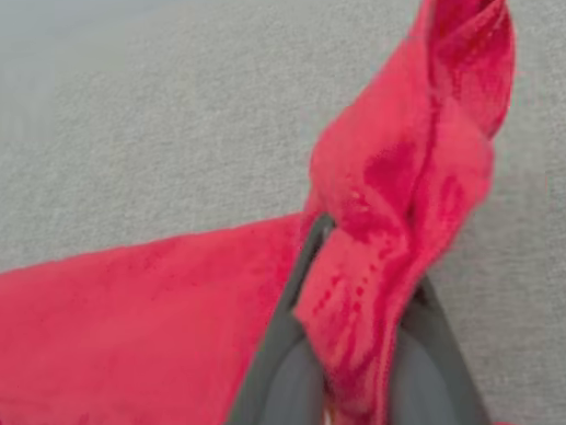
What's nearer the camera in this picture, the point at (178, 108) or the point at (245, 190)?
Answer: the point at (245, 190)
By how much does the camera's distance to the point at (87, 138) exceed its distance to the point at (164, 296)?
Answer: around 0.100 m
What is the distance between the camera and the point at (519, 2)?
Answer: around 0.251 m
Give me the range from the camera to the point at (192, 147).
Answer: around 0.282 m
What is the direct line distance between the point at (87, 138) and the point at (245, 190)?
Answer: around 0.126 m
